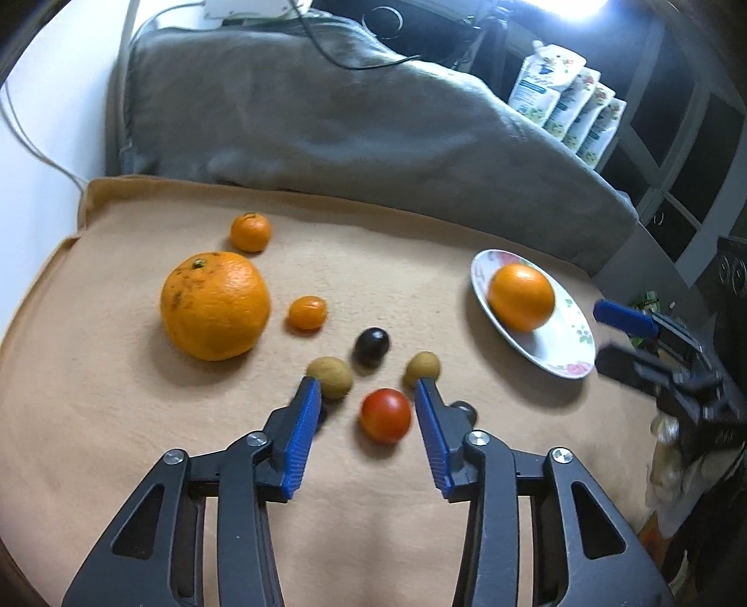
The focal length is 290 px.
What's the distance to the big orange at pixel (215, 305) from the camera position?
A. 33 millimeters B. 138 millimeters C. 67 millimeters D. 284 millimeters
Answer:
B. 138 millimeters
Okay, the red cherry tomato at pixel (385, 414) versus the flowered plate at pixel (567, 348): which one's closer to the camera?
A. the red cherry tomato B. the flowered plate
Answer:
A. the red cherry tomato
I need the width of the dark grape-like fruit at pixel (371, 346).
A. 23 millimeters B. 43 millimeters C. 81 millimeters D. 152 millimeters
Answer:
A. 23 millimeters
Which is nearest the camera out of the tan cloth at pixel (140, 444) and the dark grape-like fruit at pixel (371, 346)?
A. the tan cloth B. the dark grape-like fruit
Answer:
A. the tan cloth
